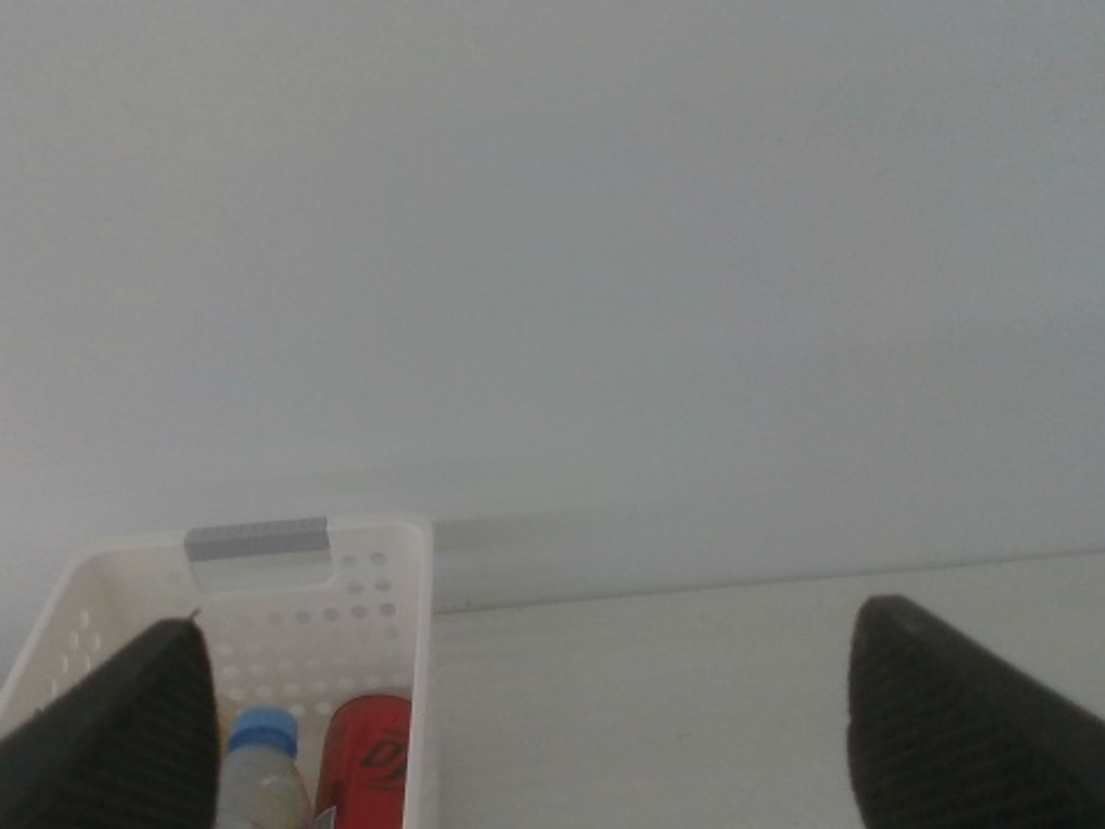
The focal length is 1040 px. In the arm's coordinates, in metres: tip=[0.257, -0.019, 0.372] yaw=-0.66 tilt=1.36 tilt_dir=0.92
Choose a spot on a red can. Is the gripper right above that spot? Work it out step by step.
Red can: pixel (369, 756)
Going straight down, the gripper lands: below the image
Error right in the image ≈ -0.085 m
Error up in the image ≈ 0.244 m
Image right, in the arm's axes = (cos(yaw), sin(yaw)) = (cos(-0.66), sin(-0.66)) = (0.790, -0.613)
Image up, in the arm's axes = (-sin(yaw), cos(yaw)) = (0.613, 0.790)
Move = error right × image right + error up × image up = -0.085 × (0.790, -0.613) + 0.244 × (0.613, 0.790) = (0.082, 0.245) m
New position = tip + move = (0.257, -0.019) + (0.082, 0.245) = (0.339, 0.226) m
Length of the move = √(0.082² + 0.245²) = 0.258 m
Lined up (within 0.02 m)? 0.258 ≥ 0.02, so no
